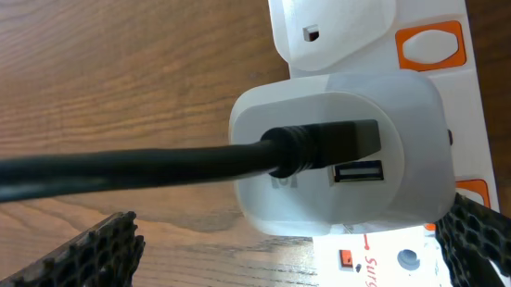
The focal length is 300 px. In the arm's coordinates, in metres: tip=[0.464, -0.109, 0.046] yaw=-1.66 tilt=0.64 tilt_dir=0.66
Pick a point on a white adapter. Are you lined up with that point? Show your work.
White adapter: pixel (312, 204)
Spot straight below the gripper: (272, 229)
Offset right in the picture ~ 0.013 m
Offset up in the picture ~ 0.010 m
Picture right, in the arm's axes = (cos(yaw), sin(yaw)) = (cos(-1.66), sin(-1.66)) = (-0.089, -0.996)
Picture up, in the arm's axes = (-sin(yaw), cos(yaw)) = (0.996, -0.089)
Move = offset right * picture right + offset up * picture up = 0.013 * (-0.089, -0.996) + 0.010 * (0.996, -0.089) = (0.009, -0.014) m
Goal = tip + move = (0.464, -0.109) + (0.009, -0.014) = (0.473, -0.123) m
Distance to move = sqrt(0.009**2 + (-0.014)**2) = 0.017 m
Lined up (within 0.02 m)? 0.017 < 0.02, so yes
